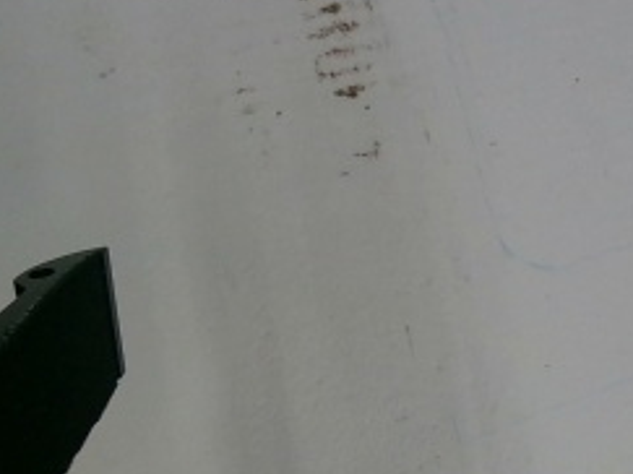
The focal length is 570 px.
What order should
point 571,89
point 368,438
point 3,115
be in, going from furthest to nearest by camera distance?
1. point 571,89
2. point 368,438
3. point 3,115

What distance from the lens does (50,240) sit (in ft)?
0.838

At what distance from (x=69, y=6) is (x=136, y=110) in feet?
0.190

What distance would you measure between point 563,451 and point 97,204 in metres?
0.273

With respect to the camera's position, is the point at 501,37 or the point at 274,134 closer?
the point at 274,134

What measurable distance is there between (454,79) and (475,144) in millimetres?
38

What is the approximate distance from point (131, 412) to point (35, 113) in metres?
0.143

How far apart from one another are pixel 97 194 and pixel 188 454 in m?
0.127

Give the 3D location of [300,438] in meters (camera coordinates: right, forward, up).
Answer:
(-0.007, 0.273, -0.097)

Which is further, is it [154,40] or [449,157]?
[449,157]

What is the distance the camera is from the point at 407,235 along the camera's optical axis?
0.970ft

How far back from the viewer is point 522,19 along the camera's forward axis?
32.5cm

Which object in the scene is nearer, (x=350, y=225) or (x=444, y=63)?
(x=350, y=225)

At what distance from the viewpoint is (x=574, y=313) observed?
0.315 m

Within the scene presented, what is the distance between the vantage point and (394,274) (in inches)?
11.50

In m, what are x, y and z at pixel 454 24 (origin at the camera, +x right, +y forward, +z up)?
(0.077, 0.314, 0.119)

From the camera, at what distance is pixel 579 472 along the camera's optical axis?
1.008 feet

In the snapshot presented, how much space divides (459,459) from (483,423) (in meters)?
0.022

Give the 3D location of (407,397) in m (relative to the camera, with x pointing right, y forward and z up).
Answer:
(0.046, 0.288, -0.081)

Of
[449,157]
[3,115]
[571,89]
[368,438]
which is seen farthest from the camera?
[571,89]

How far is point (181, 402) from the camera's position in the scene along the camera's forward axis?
262mm

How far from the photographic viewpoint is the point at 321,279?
0.928 feet

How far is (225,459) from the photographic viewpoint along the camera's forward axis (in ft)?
0.867
